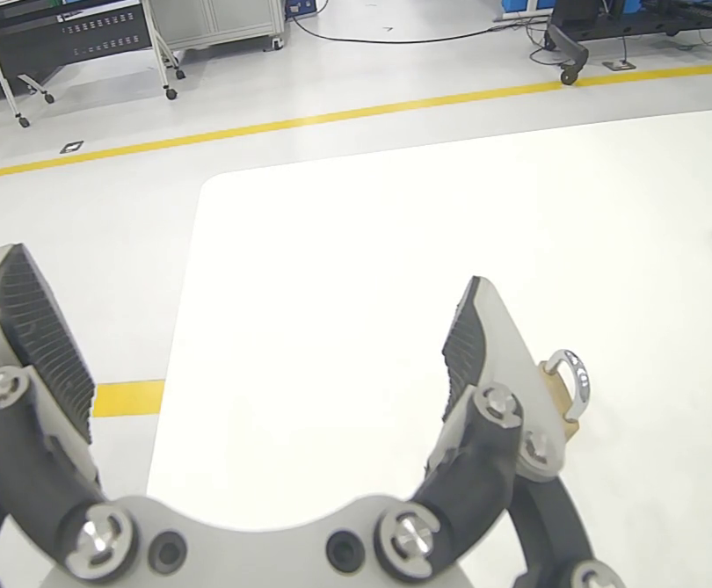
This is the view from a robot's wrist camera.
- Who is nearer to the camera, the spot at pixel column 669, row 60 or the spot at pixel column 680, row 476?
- the spot at pixel column 680, row 476
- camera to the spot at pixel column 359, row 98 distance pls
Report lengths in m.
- about 2.138 m
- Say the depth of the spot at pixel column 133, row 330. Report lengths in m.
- about 1.202 m
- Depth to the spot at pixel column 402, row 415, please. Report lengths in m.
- about 0.302 m
